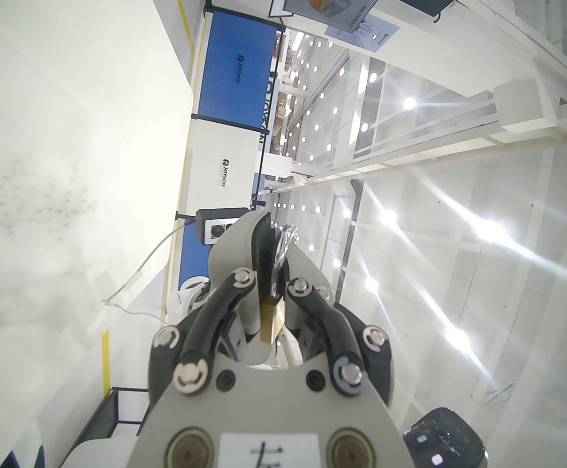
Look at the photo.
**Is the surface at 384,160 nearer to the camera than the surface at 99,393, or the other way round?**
The surface at 99,393

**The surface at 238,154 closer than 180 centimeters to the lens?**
No

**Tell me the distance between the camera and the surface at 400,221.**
About 432 centimeters

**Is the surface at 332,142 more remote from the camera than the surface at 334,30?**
Yes

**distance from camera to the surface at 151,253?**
About 55 centimeters

